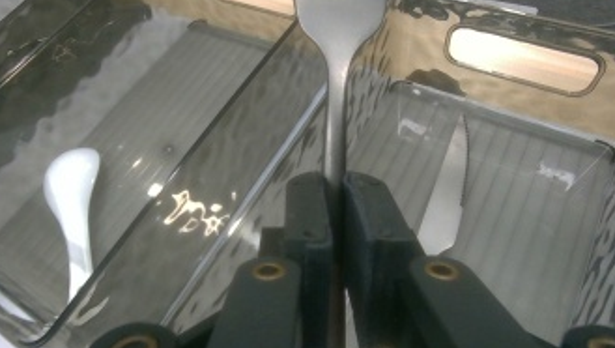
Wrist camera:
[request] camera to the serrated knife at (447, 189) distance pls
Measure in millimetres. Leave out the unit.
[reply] 254
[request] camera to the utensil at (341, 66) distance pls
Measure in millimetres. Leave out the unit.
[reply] 90
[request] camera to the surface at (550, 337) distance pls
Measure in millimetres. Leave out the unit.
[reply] 207
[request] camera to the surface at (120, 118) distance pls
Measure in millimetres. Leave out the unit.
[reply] 320
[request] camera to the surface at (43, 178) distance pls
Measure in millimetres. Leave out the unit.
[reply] 297
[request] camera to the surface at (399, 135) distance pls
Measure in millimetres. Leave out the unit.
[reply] 280
